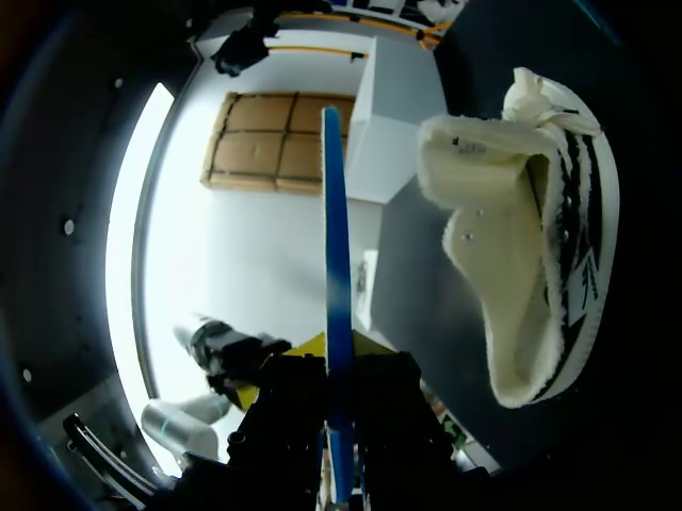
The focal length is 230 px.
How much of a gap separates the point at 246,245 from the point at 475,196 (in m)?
1.54

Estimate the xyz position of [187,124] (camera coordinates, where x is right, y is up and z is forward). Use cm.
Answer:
(-139.7, 116.0, 143.7)

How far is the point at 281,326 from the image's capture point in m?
1.49

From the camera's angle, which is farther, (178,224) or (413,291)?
(178,224)

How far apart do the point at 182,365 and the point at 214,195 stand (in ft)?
4.75

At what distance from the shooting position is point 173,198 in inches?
56.13

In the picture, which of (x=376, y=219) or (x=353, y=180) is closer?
(x=353, y=180)

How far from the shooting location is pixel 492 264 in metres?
0.12

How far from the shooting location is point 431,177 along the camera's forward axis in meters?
0.13

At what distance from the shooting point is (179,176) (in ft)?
4.70

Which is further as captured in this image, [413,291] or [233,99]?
[233,99]

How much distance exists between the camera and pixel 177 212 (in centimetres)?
142.8

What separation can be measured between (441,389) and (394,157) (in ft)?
1.34

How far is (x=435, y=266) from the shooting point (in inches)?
13.47

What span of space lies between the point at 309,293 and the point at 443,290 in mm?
1276

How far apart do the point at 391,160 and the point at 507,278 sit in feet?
1.17

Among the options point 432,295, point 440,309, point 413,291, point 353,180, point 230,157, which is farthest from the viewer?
point 230,157

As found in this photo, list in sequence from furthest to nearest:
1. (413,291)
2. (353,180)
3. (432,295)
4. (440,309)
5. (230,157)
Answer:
(230,157), (353,180), (413,291), (432,295), (440,309)

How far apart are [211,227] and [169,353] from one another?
1188mm

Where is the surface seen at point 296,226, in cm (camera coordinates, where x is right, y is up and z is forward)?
(-30.3, 17.5, 149.8)

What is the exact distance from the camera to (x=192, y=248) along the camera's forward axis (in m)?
1.43

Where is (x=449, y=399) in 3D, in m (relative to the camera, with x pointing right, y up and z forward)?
(0.141, -0.194, 0.226)

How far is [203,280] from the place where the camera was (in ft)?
4.71
